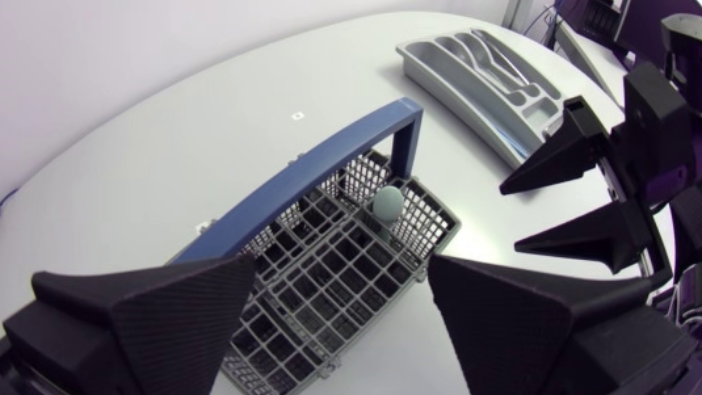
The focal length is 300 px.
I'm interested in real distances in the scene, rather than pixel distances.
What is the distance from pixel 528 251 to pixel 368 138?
0.403 ft

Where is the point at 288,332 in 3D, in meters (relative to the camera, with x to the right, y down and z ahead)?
(-0.045, 0.098, 0.196)

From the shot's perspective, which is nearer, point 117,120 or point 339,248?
point 339,248

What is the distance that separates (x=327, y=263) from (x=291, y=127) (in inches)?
11.32

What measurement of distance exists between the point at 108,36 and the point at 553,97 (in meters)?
0.91

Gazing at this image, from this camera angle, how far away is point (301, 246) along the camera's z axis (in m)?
0.23

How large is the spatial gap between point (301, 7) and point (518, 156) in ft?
1.86

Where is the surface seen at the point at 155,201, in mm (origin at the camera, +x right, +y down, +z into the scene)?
(-291, 9, 376)

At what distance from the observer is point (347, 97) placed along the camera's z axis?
1.635ft

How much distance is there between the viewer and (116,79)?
1.407 ft

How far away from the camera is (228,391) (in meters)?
0.26

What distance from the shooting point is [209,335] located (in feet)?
0.23

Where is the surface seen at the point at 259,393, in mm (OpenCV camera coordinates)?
(-62, 138, 169)

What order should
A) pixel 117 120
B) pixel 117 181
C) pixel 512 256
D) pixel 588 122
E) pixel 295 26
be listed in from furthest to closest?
pixel 295 26 → pixel 117 120 → pixel 117 181 → pixel 512 256 → pixel 588 122

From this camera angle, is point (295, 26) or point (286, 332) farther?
point (295, 26)

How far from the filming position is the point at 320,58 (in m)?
0.56

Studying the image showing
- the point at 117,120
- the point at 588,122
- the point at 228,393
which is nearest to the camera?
the point at 588,122

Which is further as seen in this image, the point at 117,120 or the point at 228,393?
the point at 117,120

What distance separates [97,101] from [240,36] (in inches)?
13.86

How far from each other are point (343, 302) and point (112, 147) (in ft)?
1.73

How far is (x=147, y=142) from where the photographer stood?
436 mm

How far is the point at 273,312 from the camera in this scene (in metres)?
0.20

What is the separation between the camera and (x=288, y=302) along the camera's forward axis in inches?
8.21
